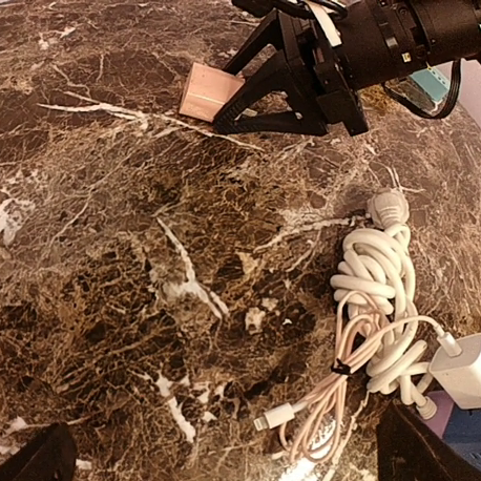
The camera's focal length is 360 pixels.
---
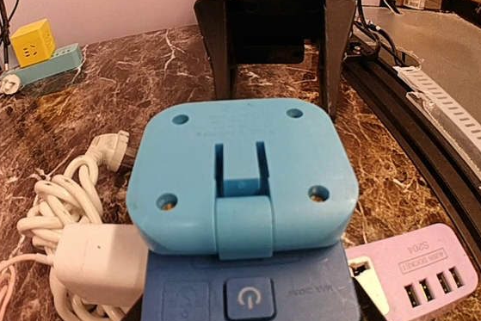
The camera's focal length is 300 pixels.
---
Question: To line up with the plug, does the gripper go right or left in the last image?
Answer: left

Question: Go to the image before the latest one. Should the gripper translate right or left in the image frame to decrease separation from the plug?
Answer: right

